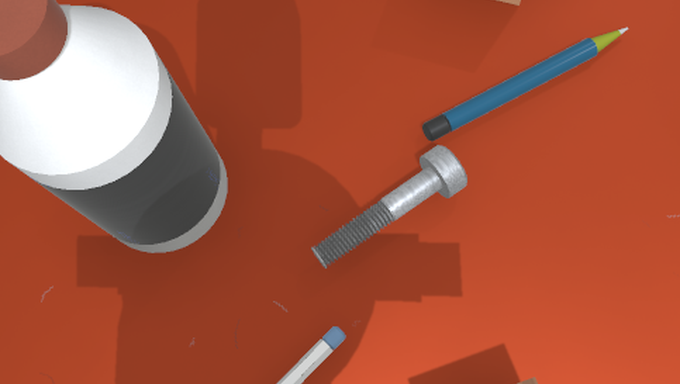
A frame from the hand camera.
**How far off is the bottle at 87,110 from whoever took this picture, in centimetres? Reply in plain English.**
The bottle at 87,110 sits 21.8 centimetres from the camera.

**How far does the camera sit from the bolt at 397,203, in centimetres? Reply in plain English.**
The bolt at 397,203 appears at a camera distance of 30.6 centimetres.

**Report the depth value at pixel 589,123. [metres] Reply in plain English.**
From the viewpoint of this photo, pixel 589,123 is 0.331 metres away.

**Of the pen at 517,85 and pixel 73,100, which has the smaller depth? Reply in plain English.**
Comparing how far the pen at 517,85 and pixel 73,100 are from the camera, the nearer is pixel 73,100.

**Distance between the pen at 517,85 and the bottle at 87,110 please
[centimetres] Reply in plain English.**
Going straight from the pen at 517,85 to the bottle at 87,110 covers 19.9 centimetres.

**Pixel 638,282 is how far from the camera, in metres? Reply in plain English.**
In camera coordinates, pixel 638,282 has a depth of 0.304 metres.

